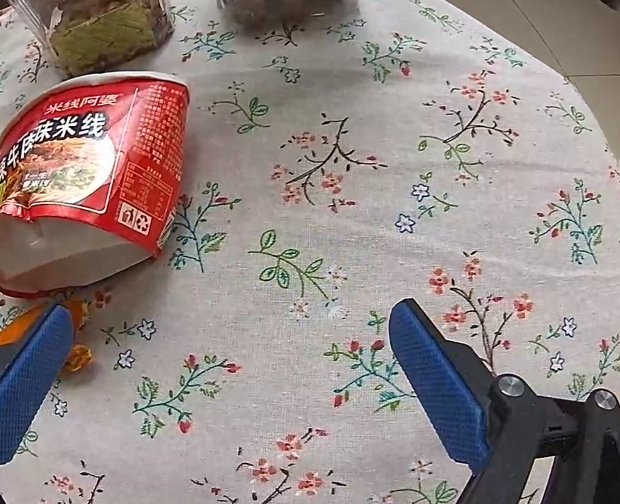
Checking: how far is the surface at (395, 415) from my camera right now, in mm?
152 millimeters
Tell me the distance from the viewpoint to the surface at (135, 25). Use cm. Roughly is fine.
20 centimeters
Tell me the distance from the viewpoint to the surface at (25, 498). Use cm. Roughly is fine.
14 centimeters
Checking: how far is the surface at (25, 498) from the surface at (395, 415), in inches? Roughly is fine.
8 inches
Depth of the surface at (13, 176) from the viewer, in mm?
130 millimeters
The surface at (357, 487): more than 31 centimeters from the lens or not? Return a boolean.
False
